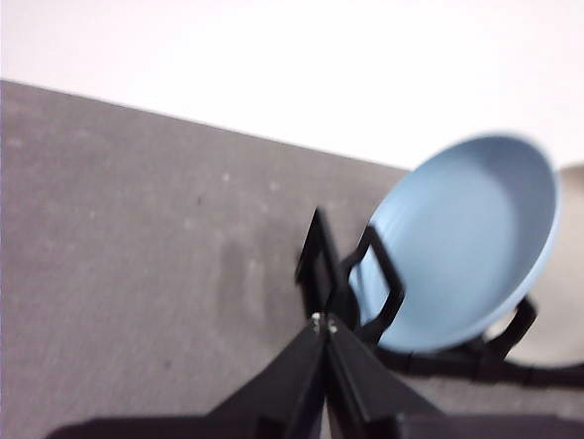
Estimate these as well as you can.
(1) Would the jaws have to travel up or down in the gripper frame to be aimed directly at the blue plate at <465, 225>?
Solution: down
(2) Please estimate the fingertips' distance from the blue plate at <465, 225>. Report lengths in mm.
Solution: 291 millimetres
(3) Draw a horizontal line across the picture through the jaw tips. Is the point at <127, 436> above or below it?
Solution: below
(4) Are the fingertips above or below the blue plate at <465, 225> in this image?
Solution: below
